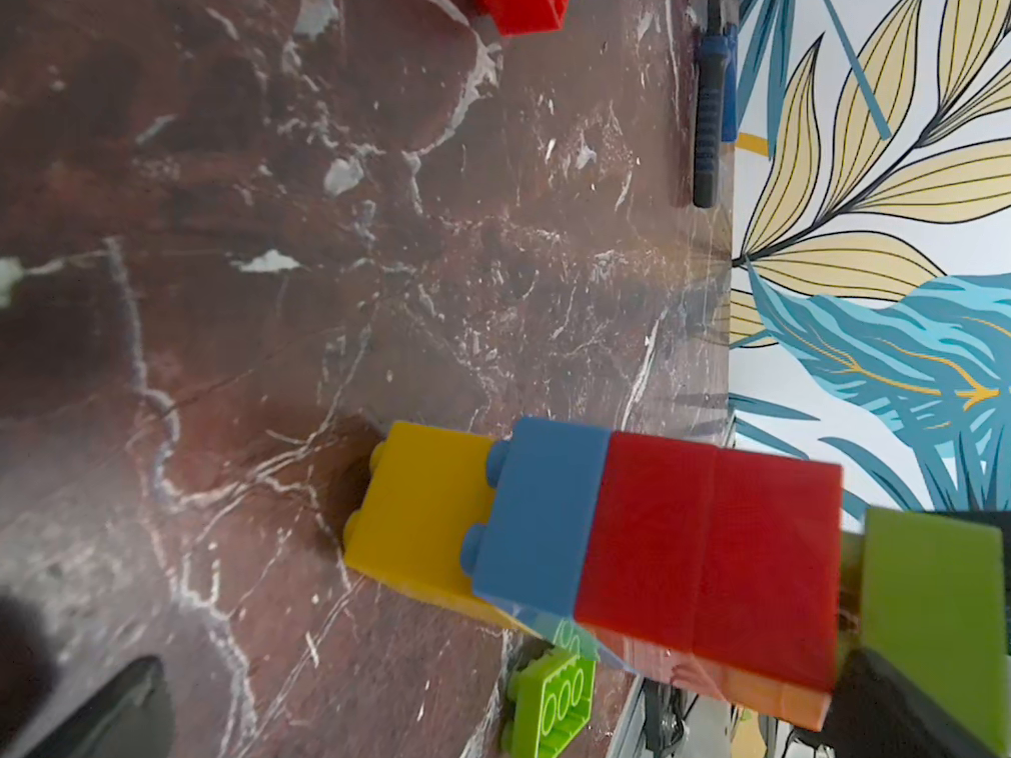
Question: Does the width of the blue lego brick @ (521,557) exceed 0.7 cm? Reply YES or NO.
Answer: YES.

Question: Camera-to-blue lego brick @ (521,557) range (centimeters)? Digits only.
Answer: 11.6

